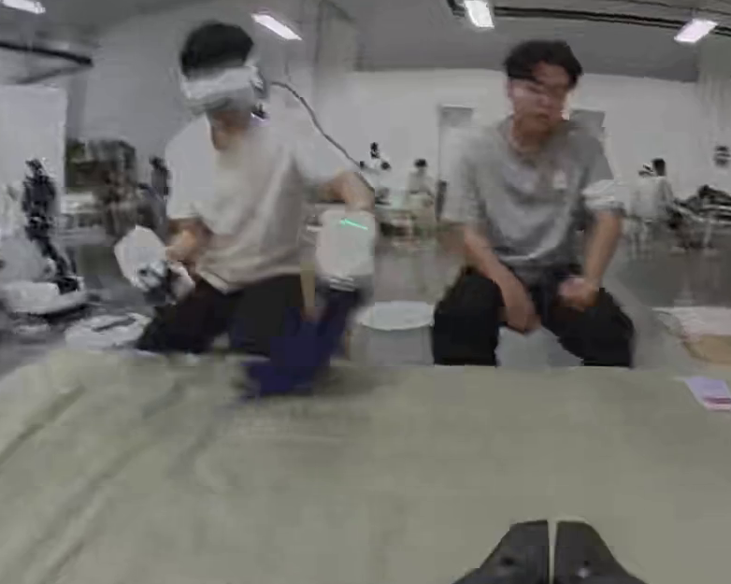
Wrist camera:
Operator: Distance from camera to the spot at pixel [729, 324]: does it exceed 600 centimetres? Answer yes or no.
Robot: No.
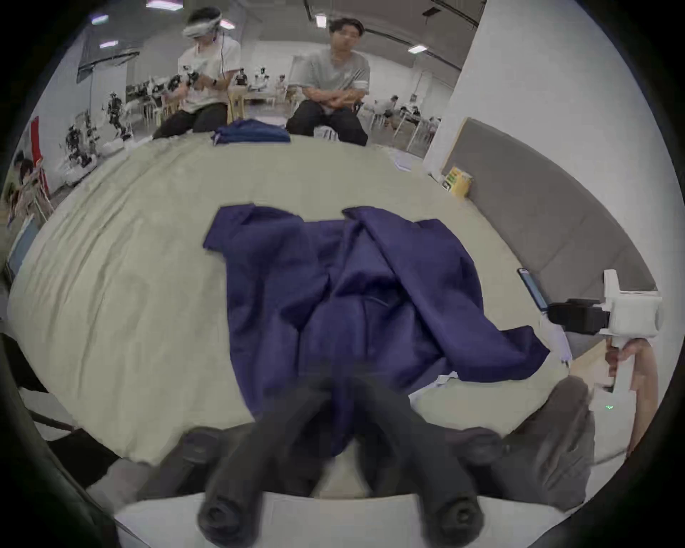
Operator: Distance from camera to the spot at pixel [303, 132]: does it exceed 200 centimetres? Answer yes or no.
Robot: No.
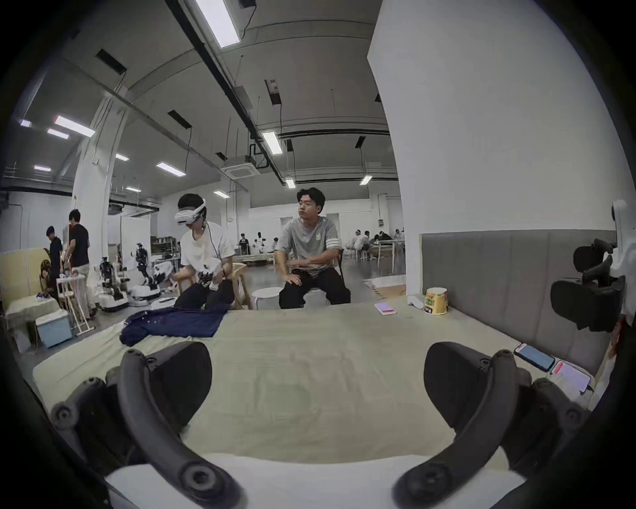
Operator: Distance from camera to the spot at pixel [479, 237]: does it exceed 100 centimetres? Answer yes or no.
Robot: No.
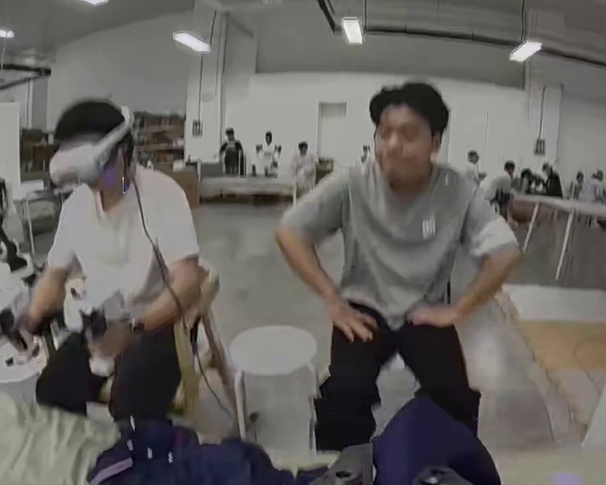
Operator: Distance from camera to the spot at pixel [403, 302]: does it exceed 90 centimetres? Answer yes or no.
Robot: Yes.
